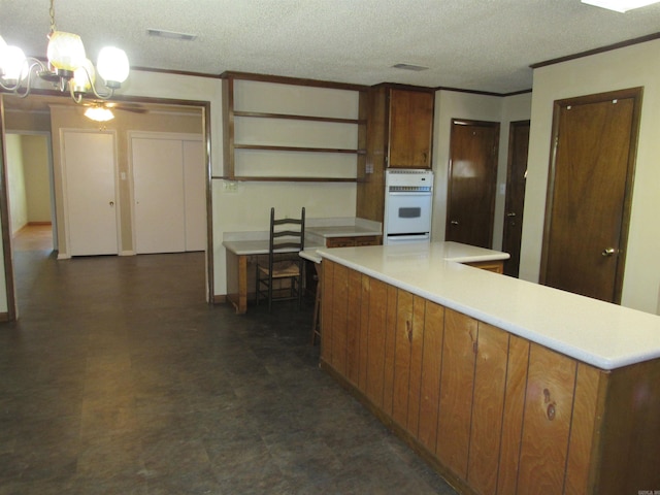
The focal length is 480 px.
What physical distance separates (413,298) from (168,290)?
4.18 m

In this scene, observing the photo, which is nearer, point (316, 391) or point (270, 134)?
point (316, 391)

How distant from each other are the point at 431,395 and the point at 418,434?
270 mm

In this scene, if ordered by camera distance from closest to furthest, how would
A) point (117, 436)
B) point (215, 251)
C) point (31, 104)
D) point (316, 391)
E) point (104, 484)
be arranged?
point (104, 484)
point (117, 436)
point (316, 391)
point (215, 251)
point (31, 104)

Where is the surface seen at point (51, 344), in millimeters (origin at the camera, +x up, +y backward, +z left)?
(-806, -3955, 2308)

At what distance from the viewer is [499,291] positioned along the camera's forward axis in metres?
2.27

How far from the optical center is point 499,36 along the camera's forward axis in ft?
11.4

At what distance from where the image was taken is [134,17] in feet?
10.4

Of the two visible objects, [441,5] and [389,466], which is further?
[441,5]

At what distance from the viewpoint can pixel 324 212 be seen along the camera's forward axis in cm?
578

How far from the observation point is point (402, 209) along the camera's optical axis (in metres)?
5.39

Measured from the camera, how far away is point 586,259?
156 inches

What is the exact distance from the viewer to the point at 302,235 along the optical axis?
498cm

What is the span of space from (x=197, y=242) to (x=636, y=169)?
688 centimetres

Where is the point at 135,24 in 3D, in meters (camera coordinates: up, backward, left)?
(1.55, -3.33, 1.35)

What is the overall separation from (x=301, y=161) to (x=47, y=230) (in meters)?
8.79

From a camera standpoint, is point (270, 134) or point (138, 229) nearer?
point (270, 134)

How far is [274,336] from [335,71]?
8.69ft

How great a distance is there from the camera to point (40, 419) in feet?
9.12

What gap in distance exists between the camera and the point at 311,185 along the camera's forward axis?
223 inches

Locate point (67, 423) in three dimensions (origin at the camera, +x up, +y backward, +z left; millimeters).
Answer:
(-1008, -2740, 1504)

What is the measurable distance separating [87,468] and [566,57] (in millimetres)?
4464

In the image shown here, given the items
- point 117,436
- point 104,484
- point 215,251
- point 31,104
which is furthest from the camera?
point 31,104
